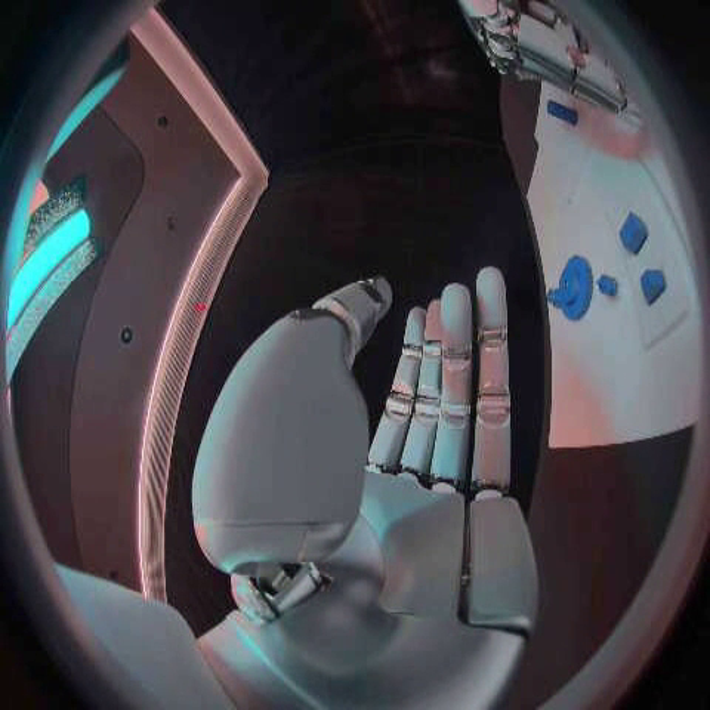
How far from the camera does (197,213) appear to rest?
44.69 inches

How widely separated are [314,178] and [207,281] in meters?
1.034

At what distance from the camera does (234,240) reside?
135.0cm

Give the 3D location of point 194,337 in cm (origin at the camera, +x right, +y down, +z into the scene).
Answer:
(-130.3, -11.0, 130.8)

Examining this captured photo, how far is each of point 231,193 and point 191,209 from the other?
342mm

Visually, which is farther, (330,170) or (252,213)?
(252,213)

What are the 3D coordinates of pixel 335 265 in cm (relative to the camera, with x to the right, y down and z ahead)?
(-9.2, -30.1, 81.3)

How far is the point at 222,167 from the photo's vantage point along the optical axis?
3.804 ft

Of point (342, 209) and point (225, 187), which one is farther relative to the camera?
point (225, 187)

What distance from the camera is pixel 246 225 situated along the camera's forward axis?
132.6cm

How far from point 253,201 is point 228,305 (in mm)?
771

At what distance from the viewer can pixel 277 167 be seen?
4.277 ft

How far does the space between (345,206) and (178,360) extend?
1533 mm

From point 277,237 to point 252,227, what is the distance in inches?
16.47

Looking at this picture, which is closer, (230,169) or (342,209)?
(342,209)

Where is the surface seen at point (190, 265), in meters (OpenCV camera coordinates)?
(-1.303, -0.561, 1.196)

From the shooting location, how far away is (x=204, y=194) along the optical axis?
3.708 feet

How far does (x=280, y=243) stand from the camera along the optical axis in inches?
40.74

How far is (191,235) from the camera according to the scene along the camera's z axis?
1148 mm

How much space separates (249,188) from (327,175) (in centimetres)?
84.8

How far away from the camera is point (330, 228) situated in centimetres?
87.1
